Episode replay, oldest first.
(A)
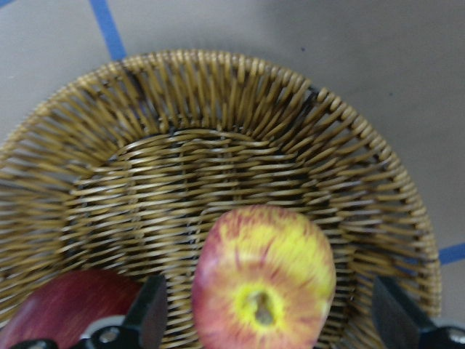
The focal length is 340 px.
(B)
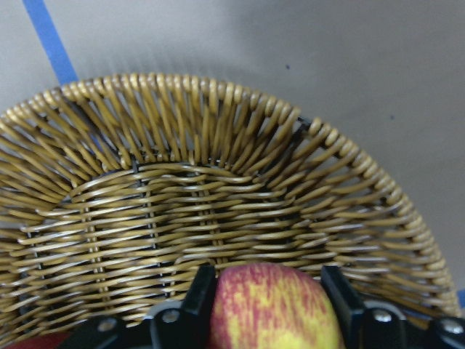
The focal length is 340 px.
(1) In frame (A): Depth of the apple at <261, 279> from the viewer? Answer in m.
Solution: 0.122
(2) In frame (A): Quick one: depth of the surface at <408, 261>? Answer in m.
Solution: 0.155
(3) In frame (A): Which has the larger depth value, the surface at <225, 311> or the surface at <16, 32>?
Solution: surface at <16, 32>
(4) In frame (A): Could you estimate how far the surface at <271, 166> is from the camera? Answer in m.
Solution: 0.175
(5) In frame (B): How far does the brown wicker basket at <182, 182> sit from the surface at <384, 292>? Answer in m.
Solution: 0.111
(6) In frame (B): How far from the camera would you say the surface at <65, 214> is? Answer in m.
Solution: 0.173
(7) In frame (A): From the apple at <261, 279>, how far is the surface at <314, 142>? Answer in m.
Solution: 0.073
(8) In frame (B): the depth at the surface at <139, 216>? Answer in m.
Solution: 0.171
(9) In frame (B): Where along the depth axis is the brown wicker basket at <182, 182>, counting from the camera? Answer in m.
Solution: 0.170
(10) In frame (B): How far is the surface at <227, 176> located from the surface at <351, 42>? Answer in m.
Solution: 0.087
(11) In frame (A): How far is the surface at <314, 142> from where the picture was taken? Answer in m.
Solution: 0.162
